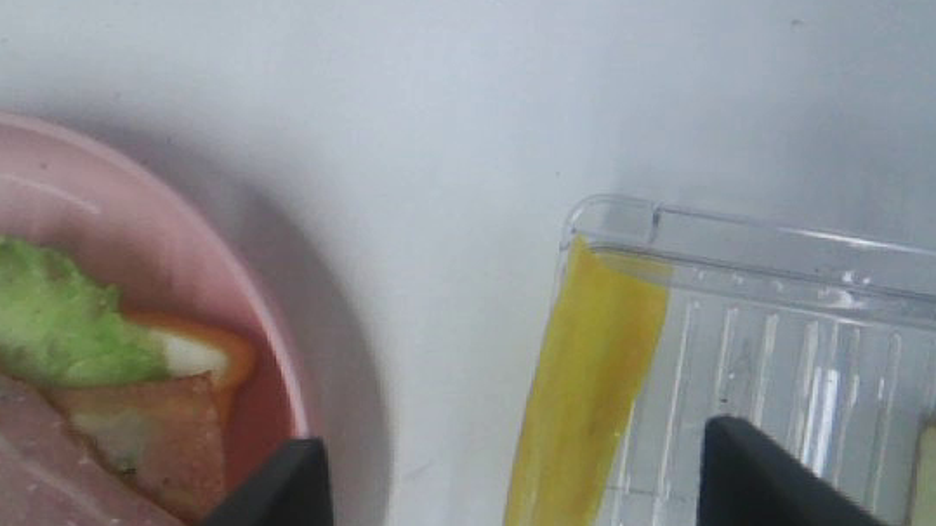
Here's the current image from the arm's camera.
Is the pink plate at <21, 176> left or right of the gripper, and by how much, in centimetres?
Roughly 13.5 centimetres left for the pink plate at <21, 176>.
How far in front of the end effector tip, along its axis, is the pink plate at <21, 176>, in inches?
5.8 inches in the pointing direction.
